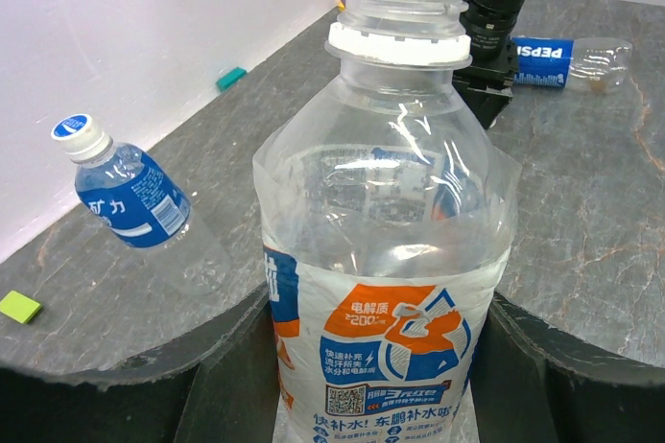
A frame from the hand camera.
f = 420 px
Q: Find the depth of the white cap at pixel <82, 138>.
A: roughly 0.298m
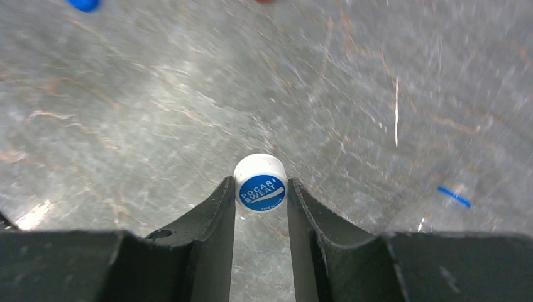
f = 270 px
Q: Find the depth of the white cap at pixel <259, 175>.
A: roughly 0.136m
